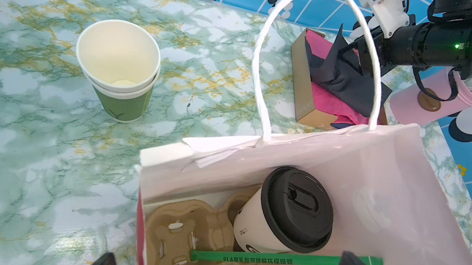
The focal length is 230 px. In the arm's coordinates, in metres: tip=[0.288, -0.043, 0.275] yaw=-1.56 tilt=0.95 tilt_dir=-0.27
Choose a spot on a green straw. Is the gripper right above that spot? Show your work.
Green straw: pixel (197, 255)
Spot straight below the gripper: (157, 252)
Gap right in the image ≈ 0.055 m
Gap up in the image ≈ -0.004 m
Image right, in the arm's axes = (cos(yaw), sin(yaw)) = (cos(-1.56), sin(-1.56)) = (0.011, -1.000)
Image up, in the arm's axes = (-sin(yaw), cos(yaw)) = (1.000, 0.011)
Move = gap right * image right + gap up * image up = 0.055 * (0.011, -1.000) + (-0.004) * (1.000, 0.011) = (-0.003, -0.055) m
New position = tip + move = (0.288, -0.043) + (-0.003, -0.055) = (0.285, -0.098) m
Length of the move = sqrt((-0.003)^2 + (-0.055)^2) = 0.055 m
Lined up (within 0.02 m)? 0.055 >= 0.02, so no
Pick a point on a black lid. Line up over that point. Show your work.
Black lid: pixel (296, 202)
Spot straight below the gripper: (157, 252)
Gap right in the image ≈ 0.122 m
Gap up in the image ≈ 0.047 m
Image right, in the arm's axes = (cos(yaw), sin(yaw)) = (cos(-1.56), sin(-1.56)) = (0.011, -1.000)
Image up, in the arm's axes = (-sin(yaw), cos(yaw)) = (1.000, 0.011)
Move = gap right * image right + gap up * image up = 0.122 * (0.011, -1.000) + 0.047 * (1.000, 0.011) = (0.048, -0.121) m
New position = tip + move = (0.288, -0.043) + (0.048, -0.121) = (0.336, -0.164) m
Length of the move = sqrt(0.048^2 + (-0.121)^2) = 0.130 m
Lined up before moving (within 0.02 m)? 0.130 >= 0.02, so no
